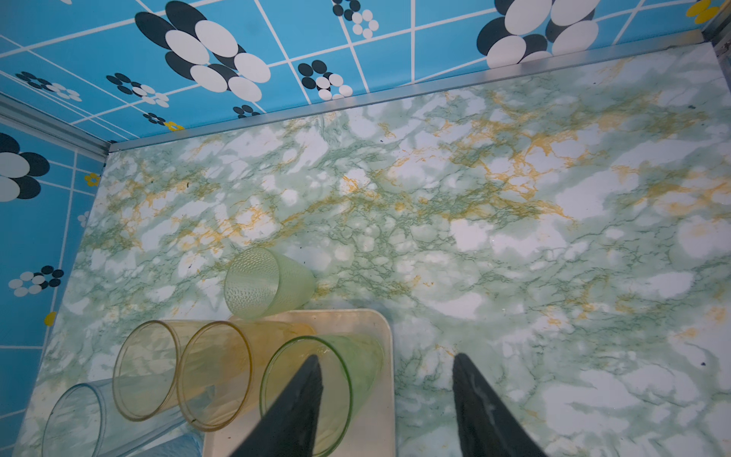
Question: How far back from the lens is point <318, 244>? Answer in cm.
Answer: 39.1 cm

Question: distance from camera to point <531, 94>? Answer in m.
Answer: 0.374 m

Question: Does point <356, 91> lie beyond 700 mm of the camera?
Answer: No

